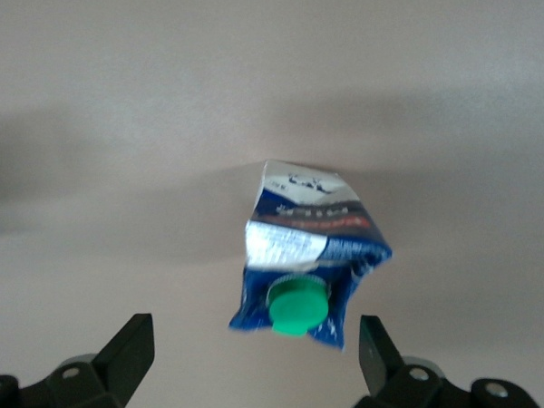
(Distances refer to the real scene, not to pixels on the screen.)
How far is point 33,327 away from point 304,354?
0.301m

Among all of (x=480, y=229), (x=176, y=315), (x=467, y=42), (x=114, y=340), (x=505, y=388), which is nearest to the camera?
(x=505, y=388)

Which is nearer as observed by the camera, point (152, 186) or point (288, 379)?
point (152, 186)

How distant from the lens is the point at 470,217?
34.7cm

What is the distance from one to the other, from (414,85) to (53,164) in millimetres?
353

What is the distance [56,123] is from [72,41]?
3.02 inches

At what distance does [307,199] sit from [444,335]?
268mm

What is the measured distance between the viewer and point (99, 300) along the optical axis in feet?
1.244

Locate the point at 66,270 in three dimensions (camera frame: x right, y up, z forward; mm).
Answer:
(-217, -70, 372)

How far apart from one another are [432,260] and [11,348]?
47.1 centimetres

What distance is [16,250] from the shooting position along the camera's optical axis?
0.368 metres

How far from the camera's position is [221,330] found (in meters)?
0.384

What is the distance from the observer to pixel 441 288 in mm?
366

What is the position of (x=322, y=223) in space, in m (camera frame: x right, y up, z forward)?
(0.024, -0.009, 0.171)

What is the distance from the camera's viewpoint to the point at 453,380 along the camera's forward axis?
0.391 m

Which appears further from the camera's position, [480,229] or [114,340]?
[480,229]

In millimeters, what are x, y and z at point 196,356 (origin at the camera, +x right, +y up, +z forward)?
(-85, -171, 393)

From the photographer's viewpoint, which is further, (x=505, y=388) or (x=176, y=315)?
(x=176, y=315)

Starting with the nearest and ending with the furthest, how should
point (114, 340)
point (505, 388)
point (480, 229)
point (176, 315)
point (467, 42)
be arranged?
point (505, 388), point (114, 340), point (467, 42), point (480, 229), point (176, 315)

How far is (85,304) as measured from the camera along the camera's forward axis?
0.381 m

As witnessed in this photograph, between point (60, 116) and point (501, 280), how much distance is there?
1.550 ft

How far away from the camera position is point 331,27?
31.0 centimetres

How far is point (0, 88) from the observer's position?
330mm
